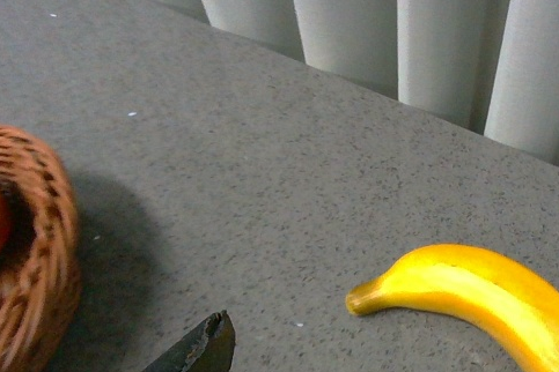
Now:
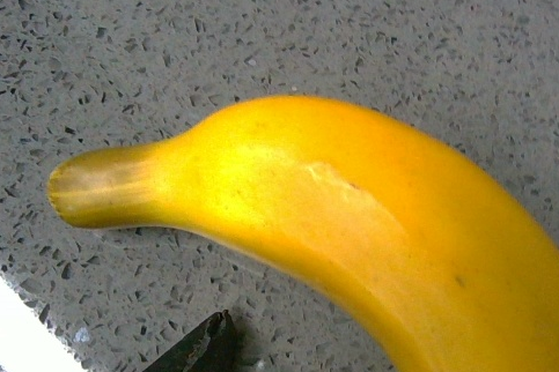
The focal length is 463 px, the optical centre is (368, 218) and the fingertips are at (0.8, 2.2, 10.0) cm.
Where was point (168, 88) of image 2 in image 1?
[367, 261]
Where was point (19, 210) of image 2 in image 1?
[329, 318]
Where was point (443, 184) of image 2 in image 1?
[485, 260]
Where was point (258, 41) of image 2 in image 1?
[395, 235]
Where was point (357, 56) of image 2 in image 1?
[435, 229]
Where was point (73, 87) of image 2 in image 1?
[334, 271]
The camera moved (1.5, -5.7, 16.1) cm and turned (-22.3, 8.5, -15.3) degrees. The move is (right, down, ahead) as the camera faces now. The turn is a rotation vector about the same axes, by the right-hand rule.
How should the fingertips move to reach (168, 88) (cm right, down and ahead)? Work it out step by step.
Same point in image 1: (367, 261)
Lens distortion: small
Without the rotation = (367, 261) rotated by (22.3, -8.5, 15.3) degrees = (309, 66)
Shift in x = 309 - 168 = 141 px
Pixels from centre = 309 - 368 = -59 px
Depth = (focal length × move right - pixels from centre × move ahead) / shift = (463 × 1.5 - (-59) × 16.1) / 141 = (694.5 - (-949.9)) / 141 = 1644.4 / 141 = 11.7 cm
Right of the camera = (x - centre x) × depth / focal length = (168 - 368) × 11.7 / 463 = -5.1 cm
Down from the camera = (y - centre y) × depth / focal length = (88 - 218) × 11.7 / 463 = -3.3 cm
From the fingertips = (right, down, depth) - fingertips = (-5.1, -3.3, 11.7) - (0.8, 2.2, 10.0) = (-5.9, -5.5, 1.7) cm
Between the fingers? no
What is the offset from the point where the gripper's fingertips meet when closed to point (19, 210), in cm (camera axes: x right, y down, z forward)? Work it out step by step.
Same point in image 1: (329, 318)
Lens distortion: small
Without the rotation = (329, 318) rotated by (22.3, -8.5, 15.3) degrees = (257, 114)
Shift in x = 257 - 19 = 238 px
Pixels from centre = 257 - 368 = -111 px
Depth = (focal length × move right - pixels from centre × move ahead) / shift = (463 × 1.5 - (-111) × 16.1) / 238 = (694.5 - (-1787.1)) / 238 = 2481.6 / 238 = 10.4 cm
Right of the camera ≈ -8.0 cm
Down from the camera ≈ -0.2 cm
From the fingertips = (right, down, depth) - fingertips = (-8.0, -0.2, 10.4) - (0.8, 2.2, 10.0) = (-8.8, -2.4, 0.4) cm
Between the fingers? no
